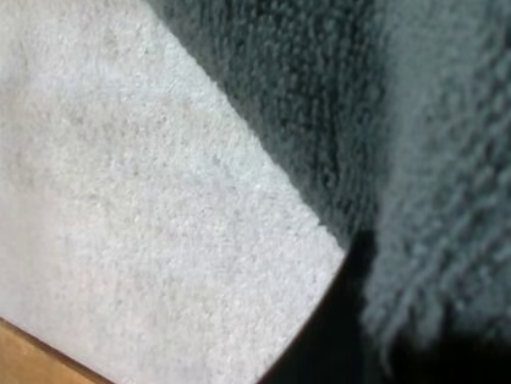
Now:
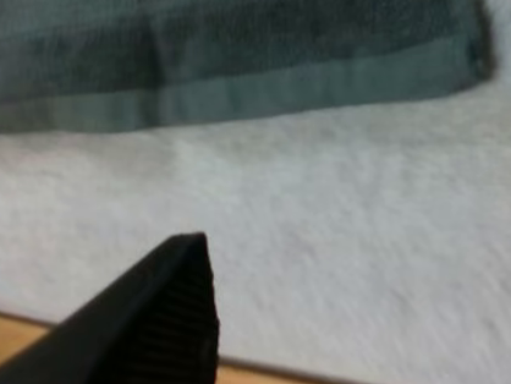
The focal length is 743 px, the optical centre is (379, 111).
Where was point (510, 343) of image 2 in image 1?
out of view
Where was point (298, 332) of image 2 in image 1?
out of view
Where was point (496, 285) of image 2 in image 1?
out of view
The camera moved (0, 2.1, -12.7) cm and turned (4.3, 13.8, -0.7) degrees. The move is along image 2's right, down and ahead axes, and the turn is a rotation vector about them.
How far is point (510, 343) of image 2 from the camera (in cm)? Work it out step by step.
In image 1: out of view, so can't triangulate
Depth ~ 25.0 cm
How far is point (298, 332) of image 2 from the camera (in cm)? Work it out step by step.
In image 1: out of view, so can't triangulate
Depth ~ 29.4 cm
